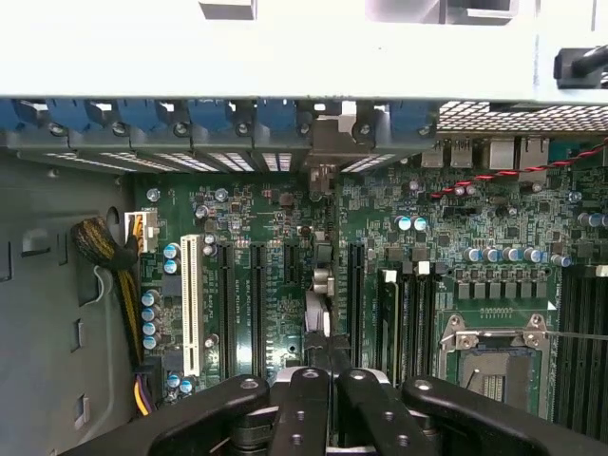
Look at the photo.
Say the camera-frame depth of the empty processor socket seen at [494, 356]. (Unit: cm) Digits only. 24.6
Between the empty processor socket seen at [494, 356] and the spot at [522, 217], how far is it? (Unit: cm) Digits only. 9.4
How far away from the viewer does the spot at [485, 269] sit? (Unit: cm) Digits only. 24.4
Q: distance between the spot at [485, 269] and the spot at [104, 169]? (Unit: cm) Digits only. 23.4
